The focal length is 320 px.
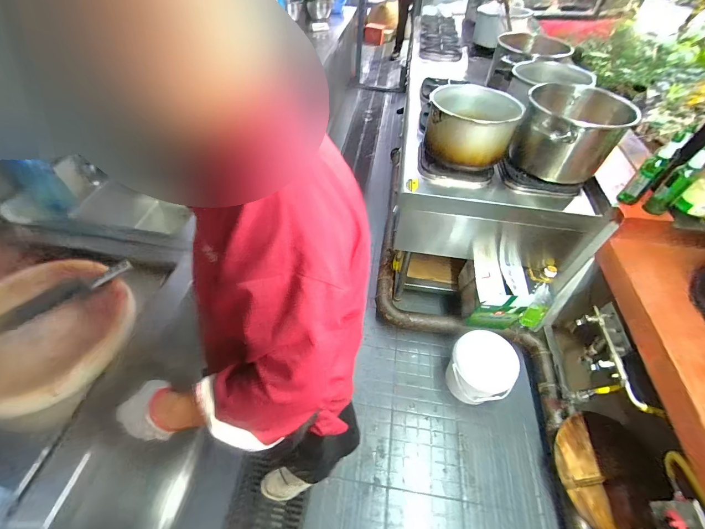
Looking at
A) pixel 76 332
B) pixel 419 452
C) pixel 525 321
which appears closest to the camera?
pixel 76 332

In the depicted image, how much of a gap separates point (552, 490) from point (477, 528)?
1.028ft

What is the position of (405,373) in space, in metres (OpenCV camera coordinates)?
(0.268, 0.551, 1.630)

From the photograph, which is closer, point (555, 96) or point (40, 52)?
point (40, 52)

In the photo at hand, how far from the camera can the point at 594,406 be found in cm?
143.4

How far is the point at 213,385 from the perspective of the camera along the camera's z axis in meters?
0.437

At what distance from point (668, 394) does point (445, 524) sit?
891 millimetres

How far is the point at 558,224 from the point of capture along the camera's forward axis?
1337mm

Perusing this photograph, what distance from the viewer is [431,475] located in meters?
1.339

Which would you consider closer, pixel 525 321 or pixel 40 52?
pixel 40 52

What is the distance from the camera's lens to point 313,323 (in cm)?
34.7

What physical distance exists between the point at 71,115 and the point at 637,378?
211.4cm

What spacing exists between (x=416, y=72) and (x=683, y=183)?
154.0 cm

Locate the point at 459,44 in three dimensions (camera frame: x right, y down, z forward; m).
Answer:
(0.781, -1.604, 2.345)

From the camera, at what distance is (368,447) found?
1.381m

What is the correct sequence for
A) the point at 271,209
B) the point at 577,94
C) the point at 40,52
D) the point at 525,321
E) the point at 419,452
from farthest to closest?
the point at 525,321 → the point at 419,452 → the point at 577,94 → the point at 40,52 → the point at 271,209

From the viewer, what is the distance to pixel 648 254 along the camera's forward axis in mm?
1096

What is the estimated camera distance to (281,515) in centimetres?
125.6

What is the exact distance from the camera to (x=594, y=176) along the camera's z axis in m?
1.322

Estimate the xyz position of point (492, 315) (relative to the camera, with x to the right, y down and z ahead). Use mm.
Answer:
(637, 230, 1459)

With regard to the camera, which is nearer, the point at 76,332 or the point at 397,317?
the point at 76,332

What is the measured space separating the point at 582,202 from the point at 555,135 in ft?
1.133

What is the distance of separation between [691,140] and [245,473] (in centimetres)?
215.6
